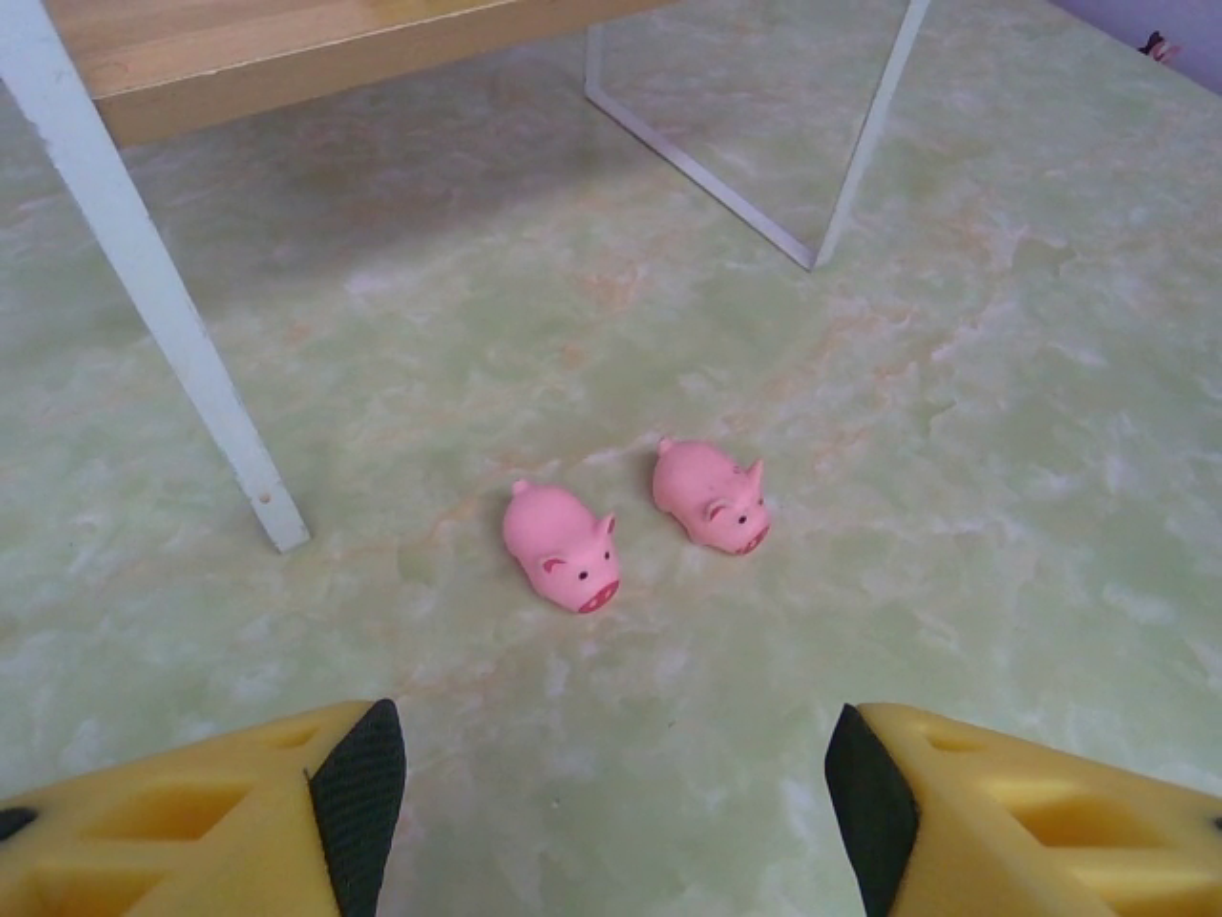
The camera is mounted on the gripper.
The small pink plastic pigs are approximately 4.5 cm in width.
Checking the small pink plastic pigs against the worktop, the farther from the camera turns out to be the worktop.
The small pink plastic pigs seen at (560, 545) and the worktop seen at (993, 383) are 22.8 cm apart.
